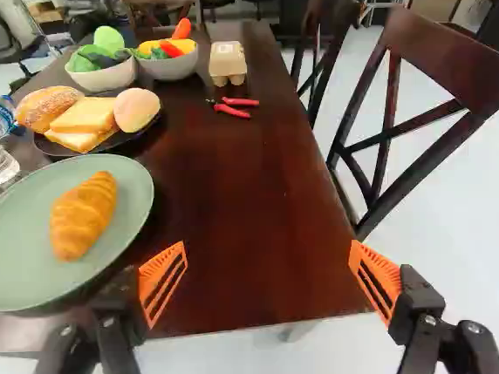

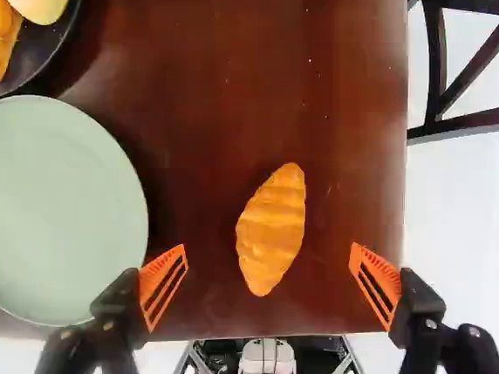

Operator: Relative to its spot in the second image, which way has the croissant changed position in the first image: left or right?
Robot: left
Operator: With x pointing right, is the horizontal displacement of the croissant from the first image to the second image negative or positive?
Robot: positive
